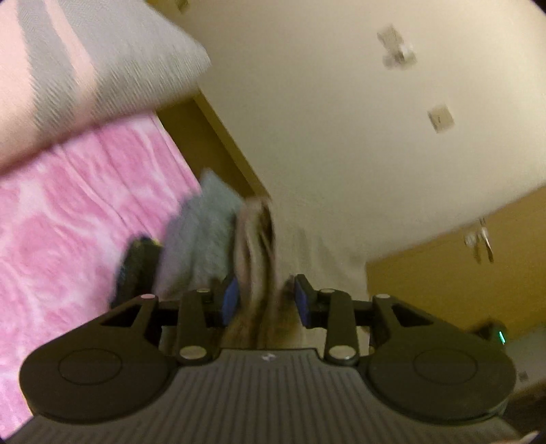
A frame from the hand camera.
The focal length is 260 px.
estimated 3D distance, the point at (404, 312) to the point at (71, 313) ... 0.373 m
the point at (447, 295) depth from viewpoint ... 0.968 m
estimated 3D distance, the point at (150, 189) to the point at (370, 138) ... 0.966 m
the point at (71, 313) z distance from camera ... 0.252 m
